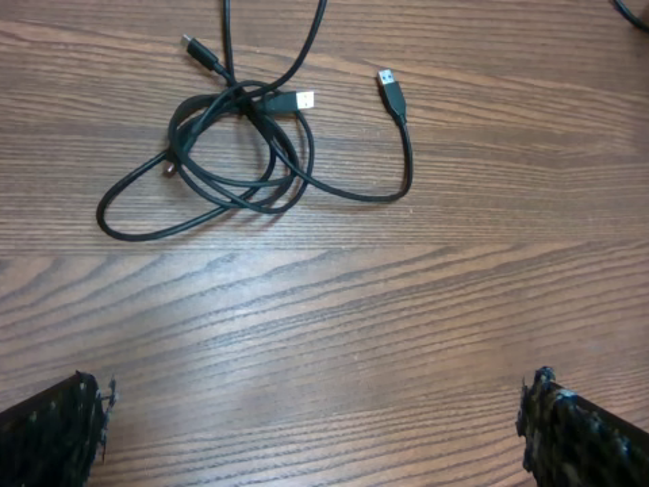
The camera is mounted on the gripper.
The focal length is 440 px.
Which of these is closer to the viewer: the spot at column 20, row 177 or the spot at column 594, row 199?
the spot at column 20, row 177
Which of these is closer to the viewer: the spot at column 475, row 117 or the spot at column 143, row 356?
the spot at column 143, row 356
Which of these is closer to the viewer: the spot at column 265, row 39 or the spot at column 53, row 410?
the spot at column 53, row 410
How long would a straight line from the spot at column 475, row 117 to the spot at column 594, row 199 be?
15.0cm
